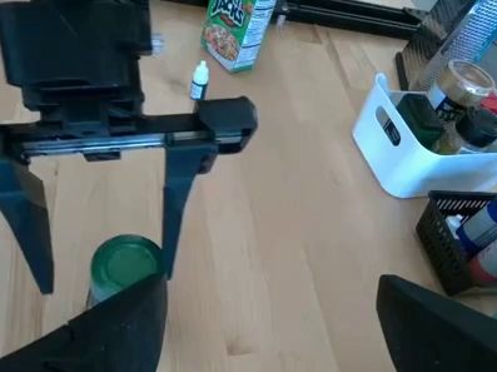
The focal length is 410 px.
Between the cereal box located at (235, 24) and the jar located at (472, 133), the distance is 12.0 inches.
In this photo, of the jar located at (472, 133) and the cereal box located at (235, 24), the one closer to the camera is the jar.
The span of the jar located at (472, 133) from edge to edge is 1.6 inches.
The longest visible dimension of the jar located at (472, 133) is 2.5 inches.
